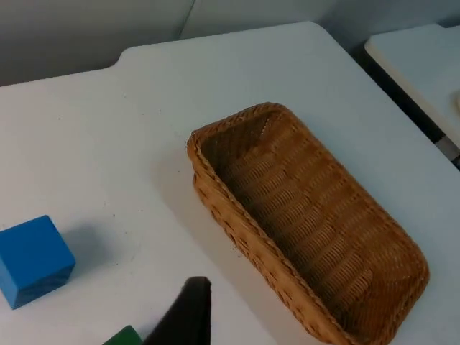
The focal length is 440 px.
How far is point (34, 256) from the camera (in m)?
0.364
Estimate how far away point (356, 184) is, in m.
0.580
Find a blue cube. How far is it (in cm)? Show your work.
Location: (37, 261)
Endpoints: (13, 226), (47, 292)
Size in pixels = √((47 − 13)² + (292 − 226)²) = 74 px
Physical size ≈ 6.6 cm
Distance from the camera = focal length × physical size / size in pixels = 440 × 6.6 / 74 = 39.2 cm
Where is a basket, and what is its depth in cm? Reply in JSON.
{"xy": [350, 274], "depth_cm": 56.3}
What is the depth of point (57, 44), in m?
0.601
